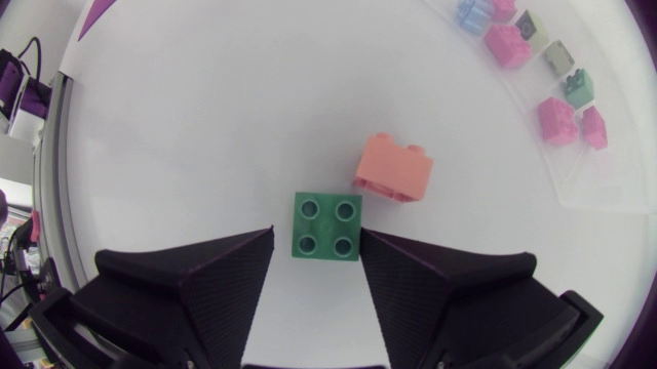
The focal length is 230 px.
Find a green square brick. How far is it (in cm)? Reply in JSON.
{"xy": [326, 213], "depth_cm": 10.4}
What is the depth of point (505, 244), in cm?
11.0
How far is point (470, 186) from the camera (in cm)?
11.9
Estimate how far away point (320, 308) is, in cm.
11.5
